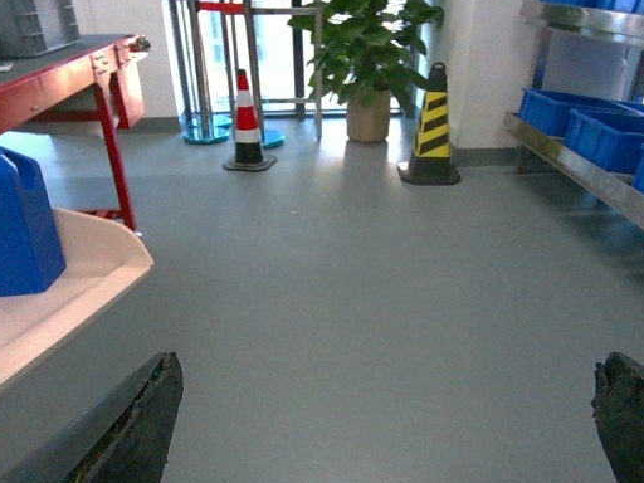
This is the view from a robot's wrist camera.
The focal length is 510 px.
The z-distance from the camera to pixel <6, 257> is 0.30 m.
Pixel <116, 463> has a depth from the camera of 0.08 m.
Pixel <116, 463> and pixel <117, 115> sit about 2.21 m from each other.
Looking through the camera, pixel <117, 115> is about 2.07 m away.
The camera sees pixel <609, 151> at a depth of 1.85 m.
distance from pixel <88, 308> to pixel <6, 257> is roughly 0.06 m
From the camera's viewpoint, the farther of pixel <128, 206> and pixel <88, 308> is pixel <128, 206>.
